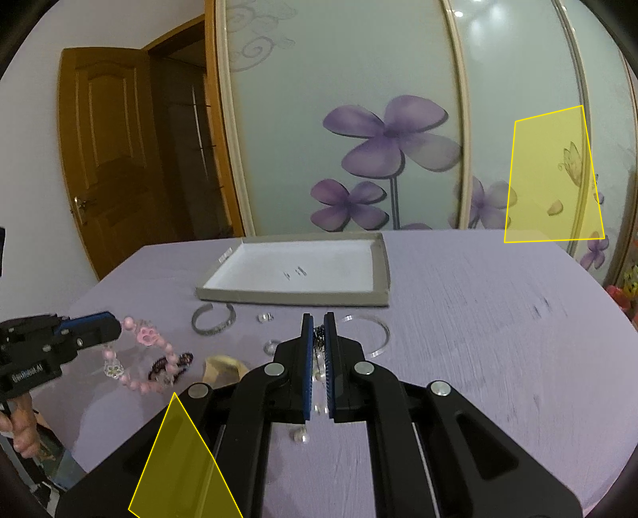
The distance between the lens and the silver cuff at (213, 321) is 32.0 cm.
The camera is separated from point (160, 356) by 25.8 cm.
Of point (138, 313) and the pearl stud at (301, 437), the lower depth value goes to the pearl stud at (301, 437).
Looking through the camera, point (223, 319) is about 32.3 cm away.
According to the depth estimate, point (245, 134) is 76.1 cm from the camera.
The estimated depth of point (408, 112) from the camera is 66.1 cm.
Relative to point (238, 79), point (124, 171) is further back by 47.2 cm.
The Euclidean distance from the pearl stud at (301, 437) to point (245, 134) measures 87.3 cm.
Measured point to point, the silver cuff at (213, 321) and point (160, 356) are 9.6 cm apart.
